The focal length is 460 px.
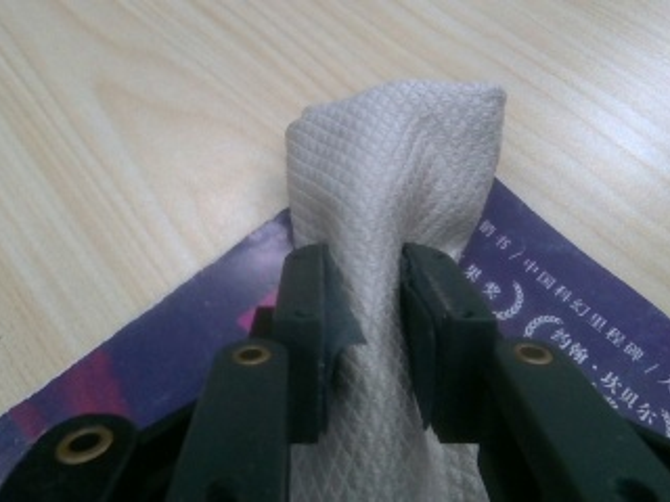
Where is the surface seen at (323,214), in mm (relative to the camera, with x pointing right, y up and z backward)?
(-3, 8, -98)

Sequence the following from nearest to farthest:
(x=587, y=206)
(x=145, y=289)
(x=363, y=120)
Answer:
(x=363, y=120) → (x=145, y=289) → (x=587, y=206)

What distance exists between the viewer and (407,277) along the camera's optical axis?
3.54 inches

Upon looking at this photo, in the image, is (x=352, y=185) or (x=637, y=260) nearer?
(x=352, y=185)

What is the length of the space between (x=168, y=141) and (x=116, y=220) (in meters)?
0.032

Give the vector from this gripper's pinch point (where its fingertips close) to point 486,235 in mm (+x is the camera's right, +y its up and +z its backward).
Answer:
(33, 10, -4)

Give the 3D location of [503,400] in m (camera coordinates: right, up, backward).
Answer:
(0.023, -0.020, -0.062)

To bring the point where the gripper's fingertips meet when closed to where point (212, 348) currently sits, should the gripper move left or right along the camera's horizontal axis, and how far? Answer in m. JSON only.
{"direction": "left", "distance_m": 0.034}

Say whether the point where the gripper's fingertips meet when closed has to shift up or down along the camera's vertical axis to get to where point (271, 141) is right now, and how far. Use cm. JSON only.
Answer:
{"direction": "up", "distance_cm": 4.2}

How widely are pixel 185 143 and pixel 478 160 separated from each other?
9.0cm

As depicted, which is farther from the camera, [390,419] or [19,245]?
[19,245]

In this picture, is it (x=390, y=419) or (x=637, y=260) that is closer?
(x=390, y=419)

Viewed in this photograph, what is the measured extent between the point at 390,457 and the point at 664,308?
0.102 metres

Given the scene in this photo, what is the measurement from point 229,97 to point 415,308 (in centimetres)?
10.9

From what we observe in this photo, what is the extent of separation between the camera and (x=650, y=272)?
136mm

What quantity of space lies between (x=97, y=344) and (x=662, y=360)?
14.2cm

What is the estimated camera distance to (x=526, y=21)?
0.186m

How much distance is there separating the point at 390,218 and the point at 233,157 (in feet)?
0.231

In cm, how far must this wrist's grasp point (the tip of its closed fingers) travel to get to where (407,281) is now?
2.5

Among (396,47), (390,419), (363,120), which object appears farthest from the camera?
(396,47)

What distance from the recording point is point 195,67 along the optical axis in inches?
6.32

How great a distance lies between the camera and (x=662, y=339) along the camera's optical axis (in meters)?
0.116

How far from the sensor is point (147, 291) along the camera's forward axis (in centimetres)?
12.1

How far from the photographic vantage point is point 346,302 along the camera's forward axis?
87mm

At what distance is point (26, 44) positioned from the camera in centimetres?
16.1

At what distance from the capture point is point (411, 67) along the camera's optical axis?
16.8 centimetres

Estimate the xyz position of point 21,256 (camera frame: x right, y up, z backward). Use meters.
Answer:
(-0.087, -0.001, -0.123)
